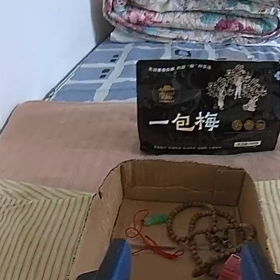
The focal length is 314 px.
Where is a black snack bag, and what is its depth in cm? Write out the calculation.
Pixel: (207, 108)
Endpoints: (209, 58), (210, 154)
Span in the image = sqrt((210 - 209)^2 + (154 - 58)^2) = 96 px
Actual span ≈ 15.4 cm
Distance from the camera = focal length * actual span / span in the image = 314 * 15.4 / 96 = 50.4 cm
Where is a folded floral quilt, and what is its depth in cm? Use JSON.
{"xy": [197, 1], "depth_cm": 107.5}
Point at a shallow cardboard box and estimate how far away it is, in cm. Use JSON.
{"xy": [235, 184], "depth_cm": 38.6}
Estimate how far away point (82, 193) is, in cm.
41.8
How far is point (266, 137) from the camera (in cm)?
51.0
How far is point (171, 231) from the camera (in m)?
0.36
